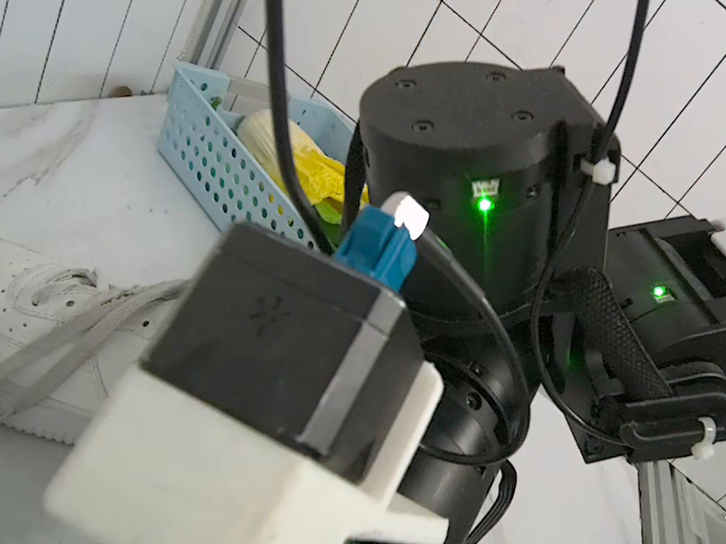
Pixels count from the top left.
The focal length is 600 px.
Q: Looking at this photo, what's the depth of the spot at (20, 425)?
A: 36 cm
Q: How far from the camera would you say the spot at (661, 0) is?
A: 57 cm
Q: What depth does the camera see the spot at (2, 254) at?
A: 37 cm
Q: Quick one: depth of the spot at (188, 230)?
A: 57 cm
Q: Between the spot at (653, 367) and the spot at (2, 254), how far is it?
A: 34 cm
Q: the depth at the spot at (520, 197)?
A: 16 cm
Q: Please report the distance between the lens and the spot at (536, 176).
A: 16 cm
Q: Between the spot at (661, 0) and the spot at (188, 230), how far is it?
A: 49 cm
